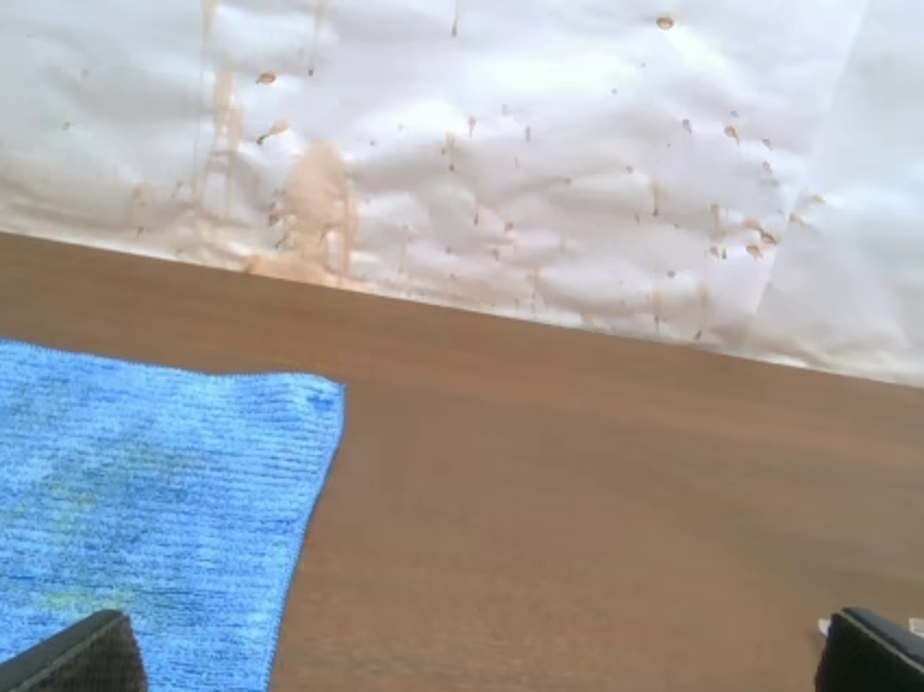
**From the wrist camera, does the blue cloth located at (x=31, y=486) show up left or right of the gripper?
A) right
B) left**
B) left

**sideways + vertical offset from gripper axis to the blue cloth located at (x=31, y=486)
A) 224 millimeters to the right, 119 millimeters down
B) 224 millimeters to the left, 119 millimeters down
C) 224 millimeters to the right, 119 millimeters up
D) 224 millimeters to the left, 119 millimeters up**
B) 224 millimeters to the left, 119 millimeters down

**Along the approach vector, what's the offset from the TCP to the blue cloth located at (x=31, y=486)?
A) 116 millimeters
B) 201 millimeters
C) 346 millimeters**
B) 201 millimeters

